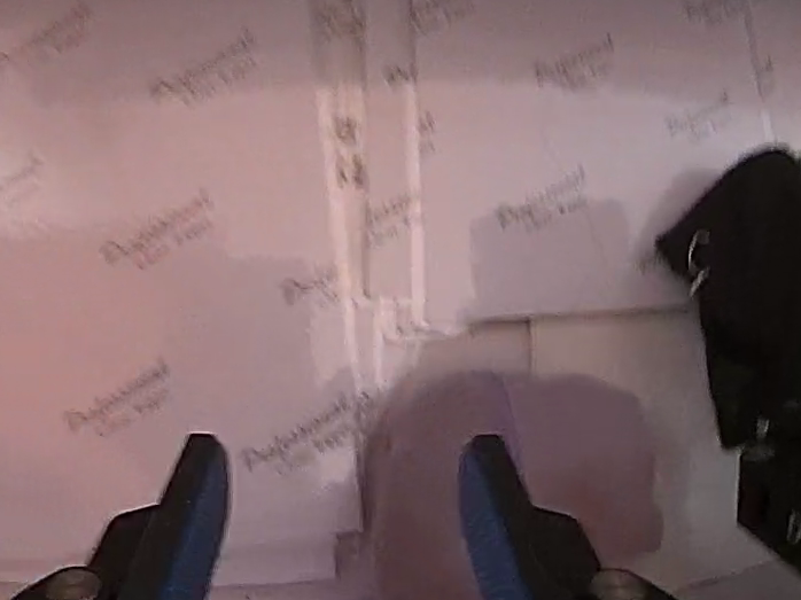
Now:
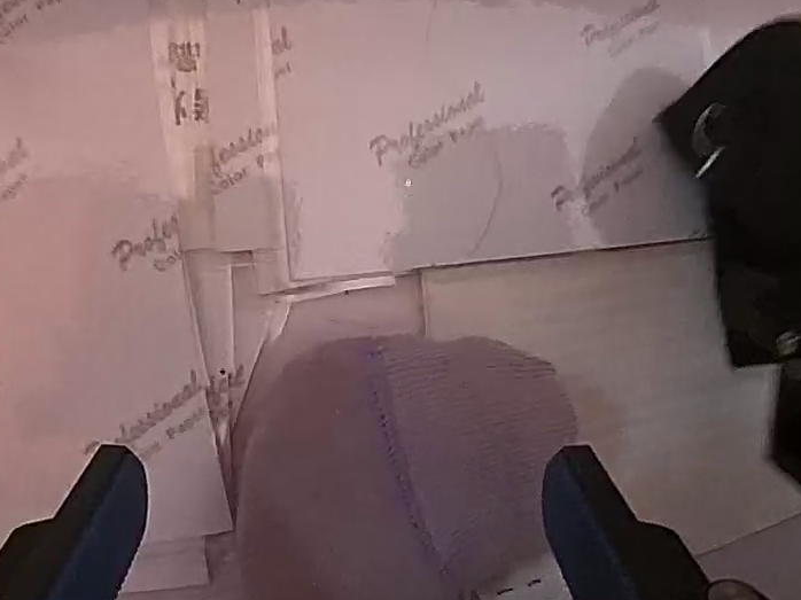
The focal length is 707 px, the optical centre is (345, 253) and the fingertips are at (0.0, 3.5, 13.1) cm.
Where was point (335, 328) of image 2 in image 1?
[460, 362]
